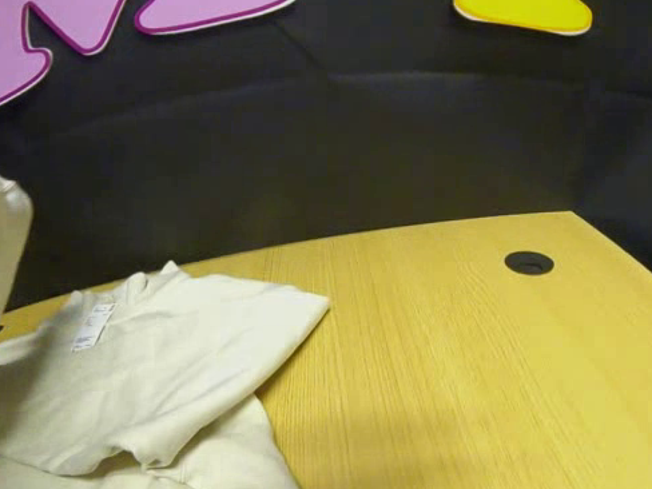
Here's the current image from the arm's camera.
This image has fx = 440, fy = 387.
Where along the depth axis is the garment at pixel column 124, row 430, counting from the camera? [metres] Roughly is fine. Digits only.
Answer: 0.22
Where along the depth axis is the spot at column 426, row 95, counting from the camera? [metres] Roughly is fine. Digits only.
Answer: 0.44
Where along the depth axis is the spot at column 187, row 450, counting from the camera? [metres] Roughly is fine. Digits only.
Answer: 0.24
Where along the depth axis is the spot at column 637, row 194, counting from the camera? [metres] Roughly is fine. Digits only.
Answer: 0.51
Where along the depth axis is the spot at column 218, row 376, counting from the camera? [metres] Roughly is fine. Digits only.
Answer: 0.29
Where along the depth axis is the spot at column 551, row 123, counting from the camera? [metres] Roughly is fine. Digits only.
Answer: 0.47
